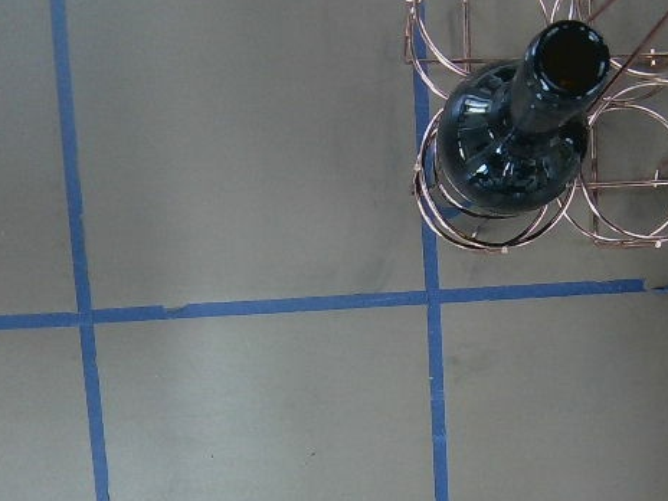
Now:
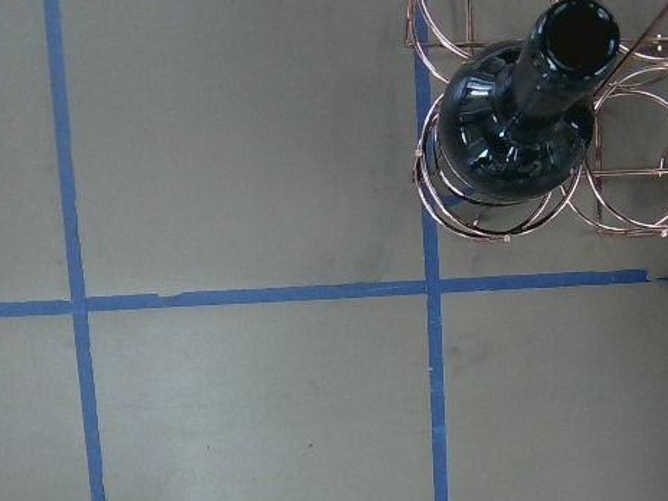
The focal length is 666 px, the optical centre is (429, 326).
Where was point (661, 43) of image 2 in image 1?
[655, 58]
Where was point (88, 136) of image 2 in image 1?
[95, 151]
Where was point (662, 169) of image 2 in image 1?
[658, 180]
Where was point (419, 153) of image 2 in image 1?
[418, 167]
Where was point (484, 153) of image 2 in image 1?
[481, 168]
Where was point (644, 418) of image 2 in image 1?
[642, 425]
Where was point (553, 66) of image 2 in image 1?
[546, 87]
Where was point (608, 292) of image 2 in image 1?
[605, 302]
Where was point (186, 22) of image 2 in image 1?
[190, 40]
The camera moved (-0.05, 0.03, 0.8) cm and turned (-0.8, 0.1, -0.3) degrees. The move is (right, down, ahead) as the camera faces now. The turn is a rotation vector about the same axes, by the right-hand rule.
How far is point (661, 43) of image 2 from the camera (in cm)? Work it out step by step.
Same point in image 1: (655, 58)
Lens distortion: small
With the camera's turn undone = (655, 58) rotated by (0.8, -0.1, 0.3) degrees = (656, 48)
Parallax in x = 656 - 661 = -5 px, too small to triangulate
Estimated depth ≈ 45.6 cm
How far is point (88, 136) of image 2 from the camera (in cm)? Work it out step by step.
Same point in image 1: (95, 151)
Lens distortion: small
With the camera's turn undone = (95, 151) rotated by (0.8, -0.1, 0.3) degrees = (93, 139)
Parallax in x = 93 - 88 = 5 px, too small to triangulate
Estimated depth ≈ 44.6 cm
